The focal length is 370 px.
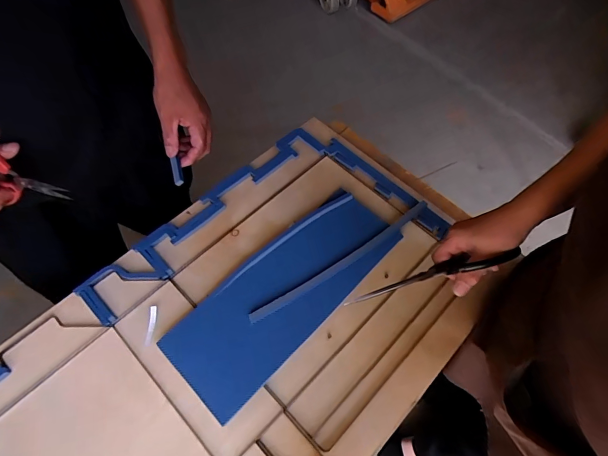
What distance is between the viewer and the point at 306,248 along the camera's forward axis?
592 millimetres

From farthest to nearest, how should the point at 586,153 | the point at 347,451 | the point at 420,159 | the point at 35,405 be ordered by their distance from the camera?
the point at 420,159
the point at 35,405
the point at 347,451
the point at 586,153

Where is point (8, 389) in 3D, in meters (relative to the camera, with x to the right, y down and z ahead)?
(-0.396, 0.218, 0.534)

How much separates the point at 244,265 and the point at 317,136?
0.31 m

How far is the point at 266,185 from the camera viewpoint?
679mm

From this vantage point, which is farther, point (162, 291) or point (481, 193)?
point (481, 193)

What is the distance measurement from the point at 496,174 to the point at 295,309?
5.416ft

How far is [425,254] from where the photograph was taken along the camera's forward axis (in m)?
0.60

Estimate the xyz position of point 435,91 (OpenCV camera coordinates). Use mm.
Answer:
(720, -744, 1968)

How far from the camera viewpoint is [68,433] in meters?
0.51

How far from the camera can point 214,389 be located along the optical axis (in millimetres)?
506

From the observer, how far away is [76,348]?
1.826ft

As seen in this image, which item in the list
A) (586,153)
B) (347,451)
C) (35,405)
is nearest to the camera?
(586,153)

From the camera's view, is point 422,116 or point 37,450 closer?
point 37,450

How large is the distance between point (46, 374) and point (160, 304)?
0.556 ft

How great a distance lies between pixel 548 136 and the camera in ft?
6.00

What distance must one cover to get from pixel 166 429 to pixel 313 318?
236 millimetres

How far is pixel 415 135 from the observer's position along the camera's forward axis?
1802 mm

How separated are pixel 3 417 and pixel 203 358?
0.27 meters

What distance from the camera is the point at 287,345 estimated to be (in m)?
0.54

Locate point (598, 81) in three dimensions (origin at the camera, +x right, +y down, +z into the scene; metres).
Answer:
(1.595, -0.794, 1.876)

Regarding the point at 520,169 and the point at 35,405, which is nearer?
the point at 35,405

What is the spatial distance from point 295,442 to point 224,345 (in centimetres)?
15.7
